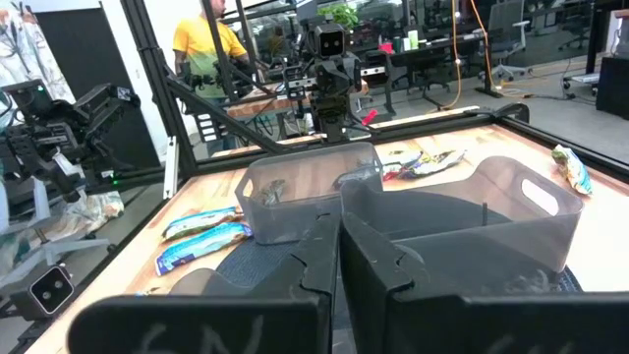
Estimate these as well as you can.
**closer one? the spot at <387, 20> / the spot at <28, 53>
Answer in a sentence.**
Between the spot at <387, 20> and the spot at <28, 53>, the lens is nearest to the spot at <28, 53>.

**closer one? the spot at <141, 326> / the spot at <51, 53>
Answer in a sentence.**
Between the spot at <141, 326> and the spot at <51, 53>, the lens is nearest to the spot at <141, 326>.

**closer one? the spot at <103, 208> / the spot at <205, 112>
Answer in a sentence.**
Between the spot at <103, 208> and the spot at <205, 112>, the lens is nearest to the spot at <205, 112>.

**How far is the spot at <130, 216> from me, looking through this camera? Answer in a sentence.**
From the viewpoint of this photo, the spot at <130, 216> is 2.79 m away.

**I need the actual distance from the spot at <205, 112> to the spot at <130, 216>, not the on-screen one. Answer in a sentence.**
Measured in 3D, the distance from the spot at <205, 112> to the spot at <130, 216> is 2.53 m.

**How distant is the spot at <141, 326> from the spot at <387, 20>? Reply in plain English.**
Straight-line distance, the spot at <387, 20> to the spot at <141, 326>: 4.82 m.

